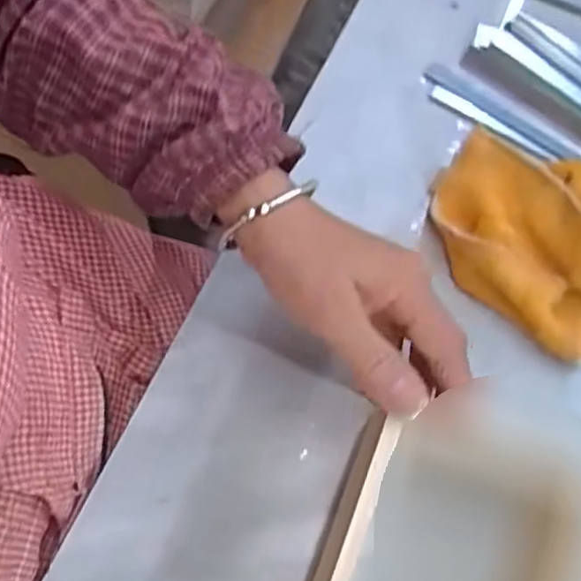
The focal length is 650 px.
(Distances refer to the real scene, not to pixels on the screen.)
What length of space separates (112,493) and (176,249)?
175mm

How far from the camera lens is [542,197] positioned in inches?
15.13

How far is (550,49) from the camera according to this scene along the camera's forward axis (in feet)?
1.459

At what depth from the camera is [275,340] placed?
1.195ft

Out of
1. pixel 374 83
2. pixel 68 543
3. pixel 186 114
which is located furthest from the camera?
pixel 374 83

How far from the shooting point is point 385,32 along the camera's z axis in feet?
1.457

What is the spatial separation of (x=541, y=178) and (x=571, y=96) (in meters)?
0.088

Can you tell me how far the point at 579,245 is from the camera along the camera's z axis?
36.9 centimetres

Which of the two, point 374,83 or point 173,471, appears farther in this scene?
point 374,83

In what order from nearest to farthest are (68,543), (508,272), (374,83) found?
(68,543) < (508,272) < (374,83)

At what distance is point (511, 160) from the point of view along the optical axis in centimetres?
39.4

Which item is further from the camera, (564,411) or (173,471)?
(564,411)

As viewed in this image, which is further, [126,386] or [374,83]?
[374,83]

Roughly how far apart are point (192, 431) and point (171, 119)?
0.522 ft

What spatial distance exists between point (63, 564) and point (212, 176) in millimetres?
206

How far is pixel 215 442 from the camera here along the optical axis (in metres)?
0.340

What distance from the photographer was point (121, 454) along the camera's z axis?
1.088ft

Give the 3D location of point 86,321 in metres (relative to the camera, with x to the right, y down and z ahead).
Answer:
(-0.114, 0.018, 0.355)

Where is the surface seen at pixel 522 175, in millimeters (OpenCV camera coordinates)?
(132, -65, 391)

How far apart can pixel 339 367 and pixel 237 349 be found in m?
0.057

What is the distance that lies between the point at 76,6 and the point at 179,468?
224 millimetres

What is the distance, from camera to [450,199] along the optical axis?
16.24 inches

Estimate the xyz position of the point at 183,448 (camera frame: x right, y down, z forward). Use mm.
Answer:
(-57, 84, 337)
